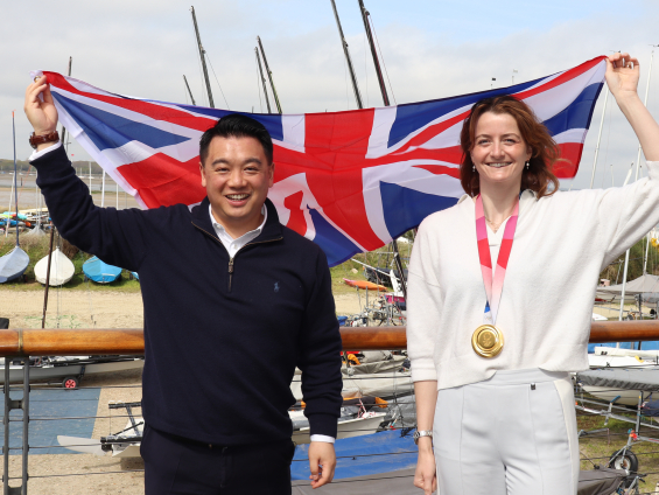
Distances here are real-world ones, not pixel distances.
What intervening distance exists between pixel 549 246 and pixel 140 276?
115cm

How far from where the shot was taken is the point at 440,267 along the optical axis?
2013mm

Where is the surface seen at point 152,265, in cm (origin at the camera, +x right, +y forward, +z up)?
(-51, 206, -5)

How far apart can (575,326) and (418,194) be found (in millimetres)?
1618

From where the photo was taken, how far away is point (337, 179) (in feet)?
11.2

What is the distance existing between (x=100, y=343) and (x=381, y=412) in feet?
41.0

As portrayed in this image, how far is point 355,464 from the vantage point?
8815 millimetres

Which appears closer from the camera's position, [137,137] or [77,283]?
[137,137]

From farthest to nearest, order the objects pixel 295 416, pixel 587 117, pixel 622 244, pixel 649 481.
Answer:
pixel 295 416
pixel 649 481
pixel 587 117
pixel 622 244

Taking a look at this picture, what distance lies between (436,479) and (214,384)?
0.70 m

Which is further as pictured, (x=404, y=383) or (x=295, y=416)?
(x=404, y=383)

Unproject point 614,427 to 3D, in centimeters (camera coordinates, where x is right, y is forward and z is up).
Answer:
(579, 1402, -367)

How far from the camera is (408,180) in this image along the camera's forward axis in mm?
3411

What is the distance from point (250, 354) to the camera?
197cm

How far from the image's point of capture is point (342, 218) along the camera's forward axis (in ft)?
11.2

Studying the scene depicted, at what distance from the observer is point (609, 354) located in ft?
54.8

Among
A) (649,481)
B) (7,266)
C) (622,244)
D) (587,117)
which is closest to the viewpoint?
(622,244)

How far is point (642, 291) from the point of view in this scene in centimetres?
2327

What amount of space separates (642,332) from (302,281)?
1440mm

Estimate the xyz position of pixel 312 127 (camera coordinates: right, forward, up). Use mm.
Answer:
(-83, 3383, 579)

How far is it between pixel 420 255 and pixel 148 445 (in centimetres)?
95

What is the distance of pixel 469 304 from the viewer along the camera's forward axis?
194 centimetres
